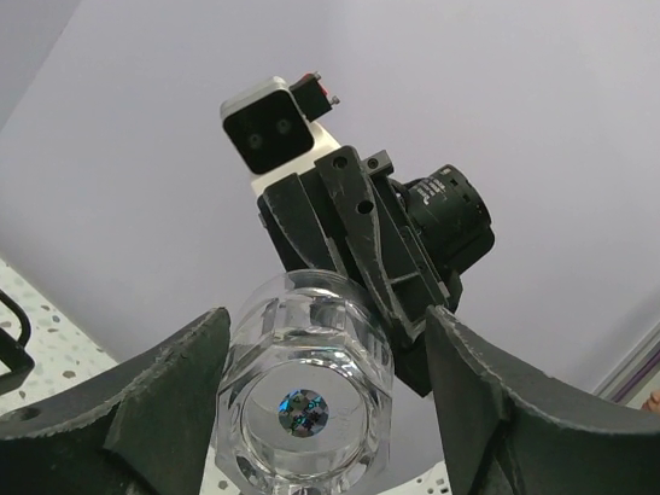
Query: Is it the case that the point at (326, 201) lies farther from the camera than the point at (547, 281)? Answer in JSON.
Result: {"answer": false}
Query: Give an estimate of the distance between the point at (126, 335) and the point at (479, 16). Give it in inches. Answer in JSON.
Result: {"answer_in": 30.0}
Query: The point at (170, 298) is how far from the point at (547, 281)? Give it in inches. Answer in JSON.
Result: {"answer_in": 23.5}
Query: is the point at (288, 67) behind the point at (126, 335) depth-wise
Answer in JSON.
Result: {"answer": false}
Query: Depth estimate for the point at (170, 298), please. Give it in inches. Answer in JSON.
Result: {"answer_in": 31.7}
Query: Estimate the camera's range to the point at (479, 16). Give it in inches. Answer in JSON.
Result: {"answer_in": 25.3}
